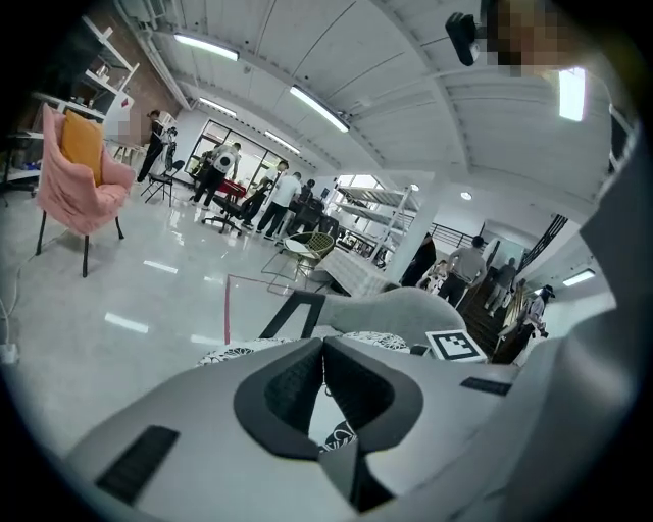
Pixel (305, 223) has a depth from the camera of 101.5 inches.
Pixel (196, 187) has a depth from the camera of 135.0 inches.
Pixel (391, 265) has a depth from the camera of 93.4 inches.
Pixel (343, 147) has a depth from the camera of 131.6 inches.
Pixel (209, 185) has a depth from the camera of 99.4 inches.
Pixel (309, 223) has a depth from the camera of 101.5 inches.
